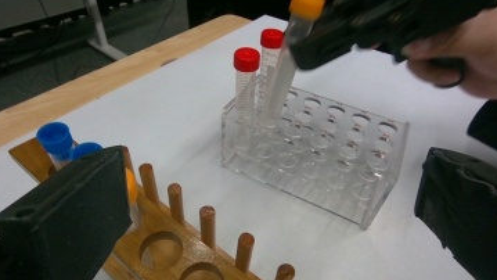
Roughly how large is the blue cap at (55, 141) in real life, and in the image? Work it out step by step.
Real span: about 1.8 cm
Opposite edges: (49, 123), (59, 153)
Span in pixels = sqrt((59 - 49)^2 + (153 - 123)^2) = 32 px
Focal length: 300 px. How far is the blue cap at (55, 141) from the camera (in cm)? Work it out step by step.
Distance from the camera = focal length * real span / span in pixels = 300 * 1.8 / 32 = 16.9 cm
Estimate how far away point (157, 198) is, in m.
0.237
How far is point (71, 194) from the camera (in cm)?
6.3
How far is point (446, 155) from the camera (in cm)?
7.7
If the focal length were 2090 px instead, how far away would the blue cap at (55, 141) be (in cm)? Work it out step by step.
Distance from the camera = focal length * real span / span in pixels = 2090 * 1.8 / 32 = 117.6 cm
